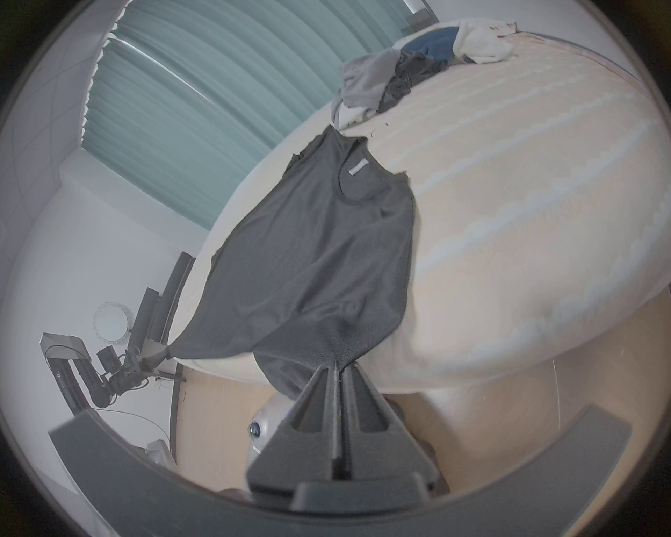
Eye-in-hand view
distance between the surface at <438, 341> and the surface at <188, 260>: 2771mm
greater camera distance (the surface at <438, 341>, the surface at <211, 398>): The surface at <211, 398>
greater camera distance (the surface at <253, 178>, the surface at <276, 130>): The surface at <276, 130>
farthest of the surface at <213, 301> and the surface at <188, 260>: The surface at <188, 260>
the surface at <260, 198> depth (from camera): 535mm
